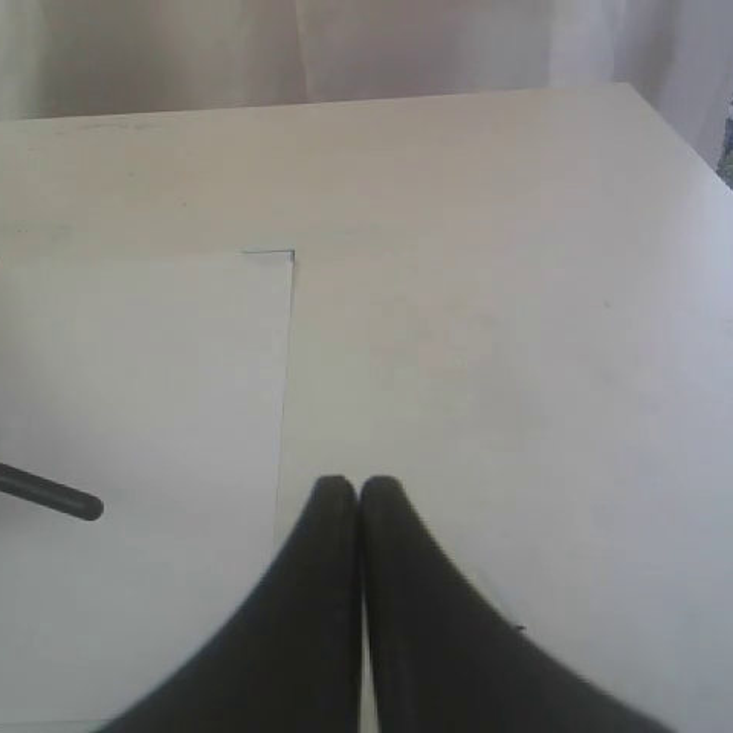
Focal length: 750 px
Please report the left/right offset of the paper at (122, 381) from the gripper.
(1) left: 11.4 cm
(2) right: 11.4 cm
-> 1
In gripper-forward terms, how far away is the paper from the tips?
(1) 55.8 cm
(2) 12.3 cm
(3) 118.7 cm
(4) 26.2 cm
-> 4
